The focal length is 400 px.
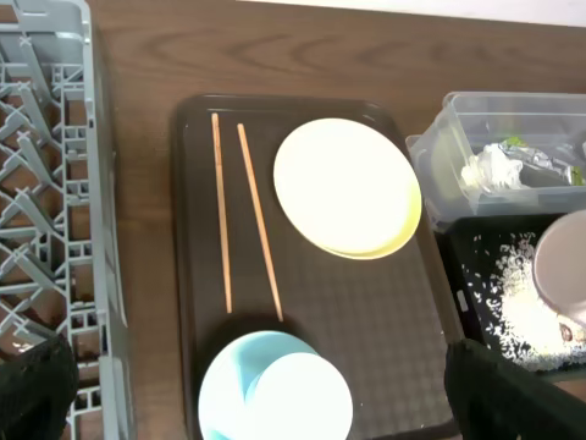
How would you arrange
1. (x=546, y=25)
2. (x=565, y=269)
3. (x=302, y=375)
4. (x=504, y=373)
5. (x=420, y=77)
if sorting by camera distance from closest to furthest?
(x=504, y=373), (x=302, y=375), (x=565, y=269), (x=420, y=77), (x=546, y=25)

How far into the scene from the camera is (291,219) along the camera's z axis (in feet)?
1.466

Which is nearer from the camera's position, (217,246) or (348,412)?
(348,412)

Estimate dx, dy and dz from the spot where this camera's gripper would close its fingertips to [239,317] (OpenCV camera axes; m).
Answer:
(-0.044, 0.063, 0.300)

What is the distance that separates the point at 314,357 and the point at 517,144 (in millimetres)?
427

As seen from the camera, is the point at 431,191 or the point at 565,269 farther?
the point at 431,191

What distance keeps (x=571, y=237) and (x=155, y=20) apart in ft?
1.778

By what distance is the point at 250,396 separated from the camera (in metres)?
0.293

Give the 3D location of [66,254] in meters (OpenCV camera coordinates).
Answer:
(-0.213, 0.033, 0.354)

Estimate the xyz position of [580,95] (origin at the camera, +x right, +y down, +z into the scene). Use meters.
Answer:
(0.364, -0.158, 0.535)

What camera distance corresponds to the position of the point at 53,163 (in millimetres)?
394

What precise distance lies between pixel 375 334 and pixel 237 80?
356mm

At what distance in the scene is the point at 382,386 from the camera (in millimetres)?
411

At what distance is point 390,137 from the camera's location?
542 mm

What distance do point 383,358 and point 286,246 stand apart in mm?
155

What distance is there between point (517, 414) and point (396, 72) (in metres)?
0.602

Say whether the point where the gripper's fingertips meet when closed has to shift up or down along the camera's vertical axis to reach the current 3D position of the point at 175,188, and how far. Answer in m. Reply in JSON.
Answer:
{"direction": "up", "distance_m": 0.068}

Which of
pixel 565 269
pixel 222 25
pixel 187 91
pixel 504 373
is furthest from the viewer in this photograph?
pixel 222 25

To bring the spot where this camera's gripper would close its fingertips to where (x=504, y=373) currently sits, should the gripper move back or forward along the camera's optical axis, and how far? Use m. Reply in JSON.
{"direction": "back", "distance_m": 0.018}

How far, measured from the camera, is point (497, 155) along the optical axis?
0.528 meters

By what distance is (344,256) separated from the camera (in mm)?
449

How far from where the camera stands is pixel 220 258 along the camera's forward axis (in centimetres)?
41.2

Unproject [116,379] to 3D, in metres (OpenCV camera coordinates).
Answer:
(-0.125, 0.112, 0.268)

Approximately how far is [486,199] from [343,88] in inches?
9.64

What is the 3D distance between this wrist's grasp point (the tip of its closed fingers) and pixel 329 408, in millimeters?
239

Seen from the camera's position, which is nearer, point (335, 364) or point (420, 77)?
point (335, 364)

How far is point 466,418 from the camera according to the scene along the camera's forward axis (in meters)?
0.090
